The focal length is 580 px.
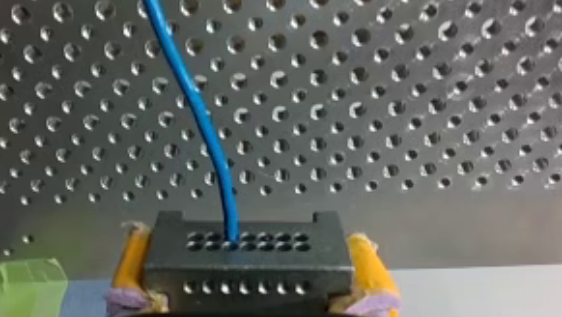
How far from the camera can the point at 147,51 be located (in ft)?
0.92

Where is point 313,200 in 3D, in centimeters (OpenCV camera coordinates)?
(1.9, 2.4, 33.7)

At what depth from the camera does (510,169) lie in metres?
0.33

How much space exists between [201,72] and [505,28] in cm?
14.5

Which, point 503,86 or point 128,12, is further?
point 503,86

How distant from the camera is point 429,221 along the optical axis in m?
0.35

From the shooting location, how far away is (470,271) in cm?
39.4

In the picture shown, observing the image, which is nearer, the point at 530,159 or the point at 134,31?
the point at 134,31

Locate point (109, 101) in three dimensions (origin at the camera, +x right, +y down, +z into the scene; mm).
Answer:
(-90, -30, 300)

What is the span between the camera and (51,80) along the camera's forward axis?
0.944 feet

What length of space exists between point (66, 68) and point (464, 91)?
19.9cm

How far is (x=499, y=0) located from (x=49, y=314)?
31.7cm

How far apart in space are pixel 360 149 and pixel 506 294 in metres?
0.17

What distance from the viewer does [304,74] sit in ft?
0.95

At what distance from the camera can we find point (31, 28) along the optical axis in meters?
0.27

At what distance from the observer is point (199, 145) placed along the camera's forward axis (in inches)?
12.29

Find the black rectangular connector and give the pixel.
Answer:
(246, 256)

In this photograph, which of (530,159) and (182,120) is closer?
(182,120)
